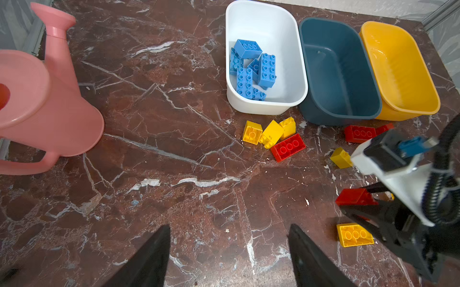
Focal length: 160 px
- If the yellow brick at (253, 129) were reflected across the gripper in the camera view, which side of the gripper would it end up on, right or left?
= left
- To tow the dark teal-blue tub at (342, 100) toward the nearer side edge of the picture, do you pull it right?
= yes
